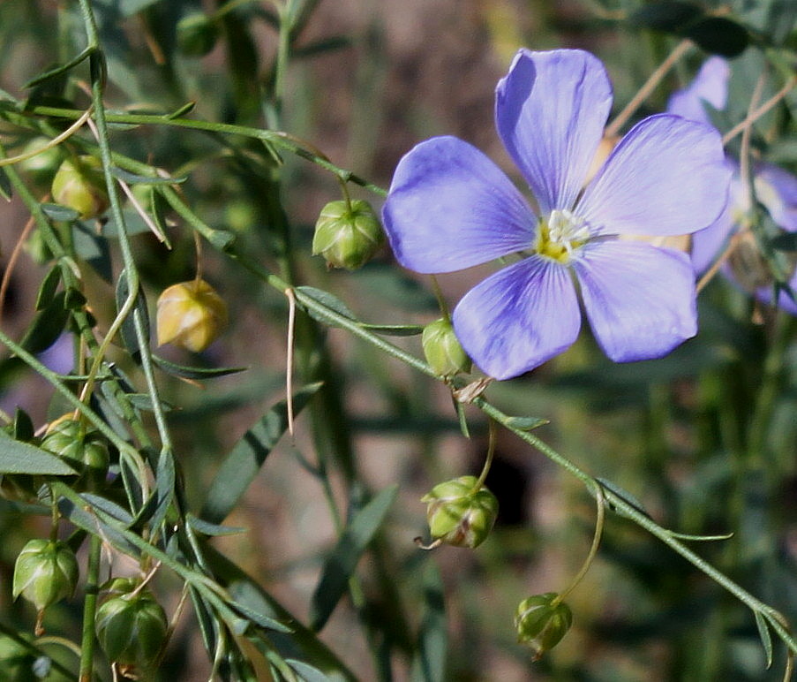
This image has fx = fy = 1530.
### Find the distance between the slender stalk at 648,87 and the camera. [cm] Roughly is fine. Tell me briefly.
15 centimeters, roughly.

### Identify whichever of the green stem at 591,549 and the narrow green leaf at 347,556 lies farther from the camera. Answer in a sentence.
The narrow green leaf sits farther back.

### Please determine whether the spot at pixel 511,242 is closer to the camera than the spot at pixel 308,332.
yes

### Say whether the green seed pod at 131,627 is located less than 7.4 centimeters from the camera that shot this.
no

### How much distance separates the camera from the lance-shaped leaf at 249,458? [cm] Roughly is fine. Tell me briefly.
Estimated at 13 centimeters.

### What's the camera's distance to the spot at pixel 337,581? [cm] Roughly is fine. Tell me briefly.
Looks like 15 centimeters.

